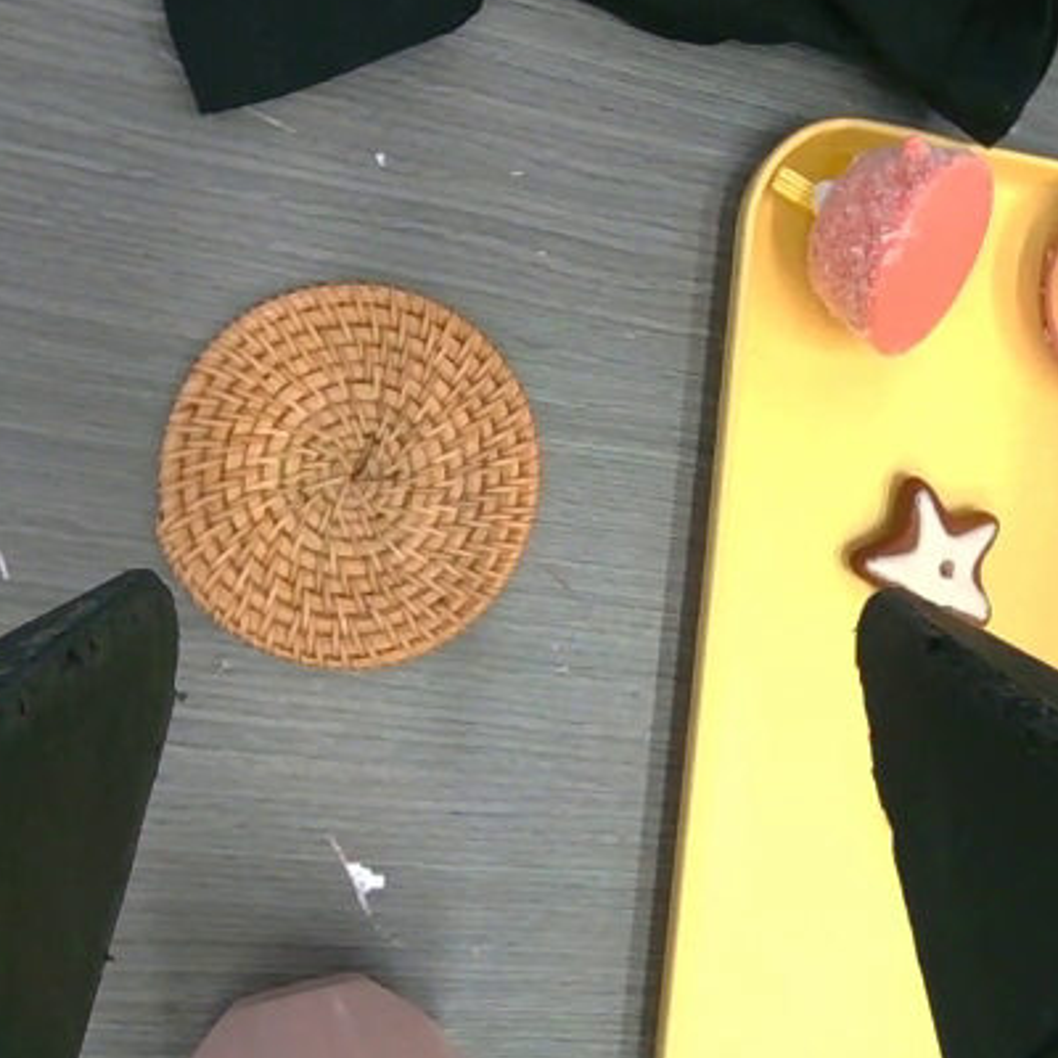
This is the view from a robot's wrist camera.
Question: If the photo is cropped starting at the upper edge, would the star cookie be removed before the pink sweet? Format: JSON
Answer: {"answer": "no"}

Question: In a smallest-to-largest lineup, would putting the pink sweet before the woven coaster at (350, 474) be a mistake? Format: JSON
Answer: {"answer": "no"}

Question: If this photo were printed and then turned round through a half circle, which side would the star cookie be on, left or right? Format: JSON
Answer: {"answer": "left"}

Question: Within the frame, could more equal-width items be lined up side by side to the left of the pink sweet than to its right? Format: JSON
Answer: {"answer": "yes"}

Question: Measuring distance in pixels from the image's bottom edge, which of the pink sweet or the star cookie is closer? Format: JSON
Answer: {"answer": "the star cookie"}

